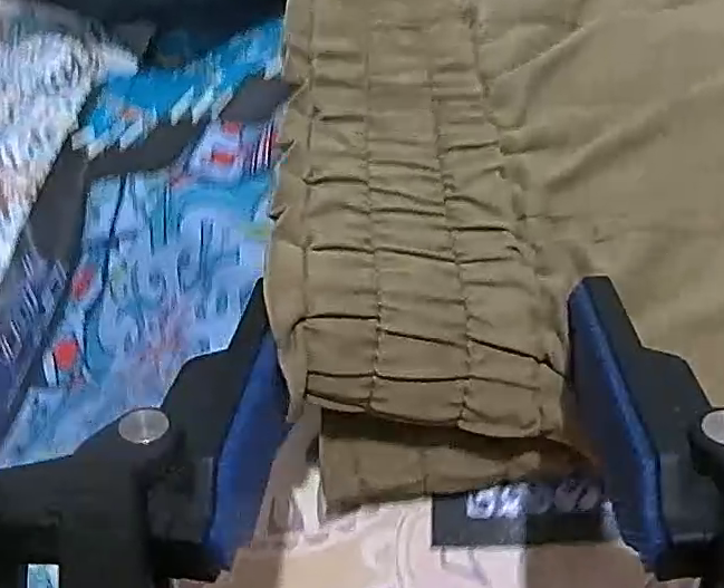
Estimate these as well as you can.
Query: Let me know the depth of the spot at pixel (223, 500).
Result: Roughly 8.1 centimetres
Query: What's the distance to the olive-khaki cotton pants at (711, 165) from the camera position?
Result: Roughly 15.1 centimetres
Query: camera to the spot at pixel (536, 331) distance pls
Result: Roughly 12.5 centimetres
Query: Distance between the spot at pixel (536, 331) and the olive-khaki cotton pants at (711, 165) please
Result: Roughly 7.0 centimetres
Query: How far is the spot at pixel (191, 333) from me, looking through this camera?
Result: Roughly 19.4 centimetres
